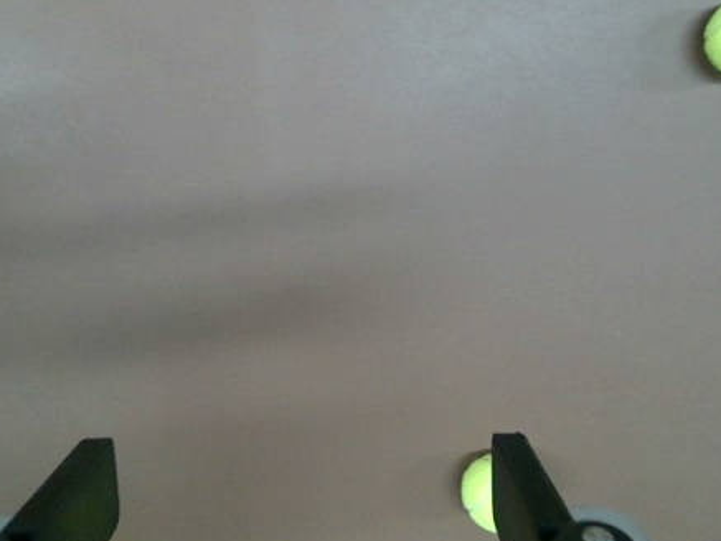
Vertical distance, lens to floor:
0.575 meters
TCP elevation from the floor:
0.426 meters
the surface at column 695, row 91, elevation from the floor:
0.000 meters
